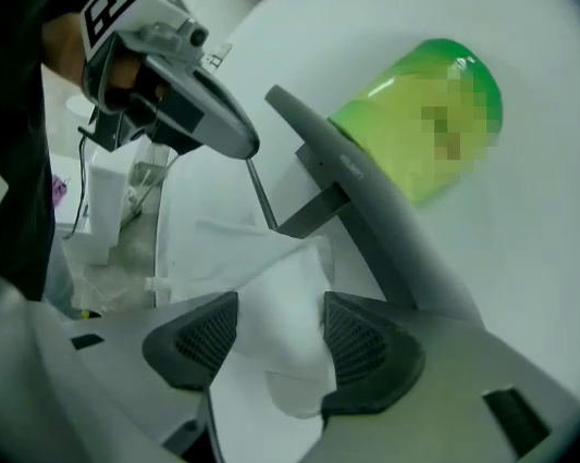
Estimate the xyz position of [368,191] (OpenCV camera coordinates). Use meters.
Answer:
(0.037, -0.018, 0.073)

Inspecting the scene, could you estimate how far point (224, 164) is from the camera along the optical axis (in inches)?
15.34

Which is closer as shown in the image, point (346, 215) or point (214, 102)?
point (214, 102)

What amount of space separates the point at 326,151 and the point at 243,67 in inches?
31.27

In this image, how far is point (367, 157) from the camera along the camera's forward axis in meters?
0.076

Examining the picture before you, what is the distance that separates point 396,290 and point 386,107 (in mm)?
146

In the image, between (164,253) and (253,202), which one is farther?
(164,253)

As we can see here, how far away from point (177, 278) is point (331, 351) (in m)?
0.570

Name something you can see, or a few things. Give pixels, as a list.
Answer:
- loose white sheet (271,297)

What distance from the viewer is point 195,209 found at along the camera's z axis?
0.469 meters

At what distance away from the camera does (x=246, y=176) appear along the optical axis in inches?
12.31

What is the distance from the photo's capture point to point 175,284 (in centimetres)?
48.8

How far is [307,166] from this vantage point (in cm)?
21.7

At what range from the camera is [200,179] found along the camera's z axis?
0.486 meters

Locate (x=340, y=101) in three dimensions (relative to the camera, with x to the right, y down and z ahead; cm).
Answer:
(7.7, -18.8, 19.4)

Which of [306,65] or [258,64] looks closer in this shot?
[306,65]

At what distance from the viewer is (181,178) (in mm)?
684

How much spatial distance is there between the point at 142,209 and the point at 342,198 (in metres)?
1.340
